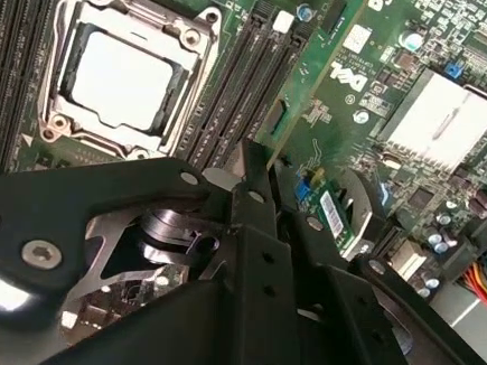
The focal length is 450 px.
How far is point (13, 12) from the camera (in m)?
0.210
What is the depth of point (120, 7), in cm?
20.7
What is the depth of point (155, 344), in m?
0.072
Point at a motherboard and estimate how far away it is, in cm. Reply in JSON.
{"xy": [399, 57], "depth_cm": 21.9}
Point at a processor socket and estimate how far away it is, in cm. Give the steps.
Location: (128, 74)
Opposite edges: (54, 37), (197, 99)
Apparent size = √((197 − 54)² + (99 − 37)²) = 156 px
Actual size ≈ 7.5 cm
Depth = focal length × actual size / apparent size = 450 × 7.5 / 156 = 21.6 cm
